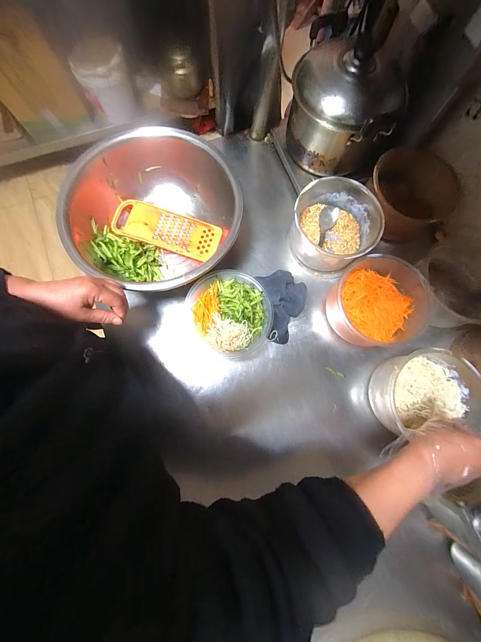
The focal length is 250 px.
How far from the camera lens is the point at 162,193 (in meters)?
0.579

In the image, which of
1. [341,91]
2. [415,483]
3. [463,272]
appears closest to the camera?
[415,483]

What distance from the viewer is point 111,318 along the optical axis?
1.229ft

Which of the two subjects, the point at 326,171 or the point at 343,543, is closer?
the point at 343,543

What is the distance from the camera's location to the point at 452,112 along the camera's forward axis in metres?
0.475

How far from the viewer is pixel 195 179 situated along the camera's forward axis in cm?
55.3

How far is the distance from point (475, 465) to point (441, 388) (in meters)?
0.187

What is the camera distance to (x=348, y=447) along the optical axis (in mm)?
489

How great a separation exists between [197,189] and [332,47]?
360 millimetres

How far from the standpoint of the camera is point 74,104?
48.94 inches

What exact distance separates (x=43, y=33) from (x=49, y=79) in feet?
0.541

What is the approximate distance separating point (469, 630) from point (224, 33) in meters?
1.222

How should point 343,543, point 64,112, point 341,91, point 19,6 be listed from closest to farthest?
point 343,543
point 341,91
point 19,6
point 64,112

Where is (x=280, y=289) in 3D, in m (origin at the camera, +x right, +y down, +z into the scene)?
(0.082, -0.064, 0.503)

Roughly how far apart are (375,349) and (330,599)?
1.351ft

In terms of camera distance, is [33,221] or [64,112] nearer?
[64,112]

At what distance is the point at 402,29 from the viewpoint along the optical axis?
0.445 metres

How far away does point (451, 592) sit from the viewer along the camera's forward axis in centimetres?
45.8

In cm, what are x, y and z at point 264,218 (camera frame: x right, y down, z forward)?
(5.9, -25.5, 61.0)

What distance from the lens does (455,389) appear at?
1.541ft

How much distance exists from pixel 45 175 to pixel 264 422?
1889 mm

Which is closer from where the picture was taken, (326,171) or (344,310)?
(344,310)

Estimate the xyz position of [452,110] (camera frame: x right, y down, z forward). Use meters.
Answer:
(0.409, -0.406, 0.474)
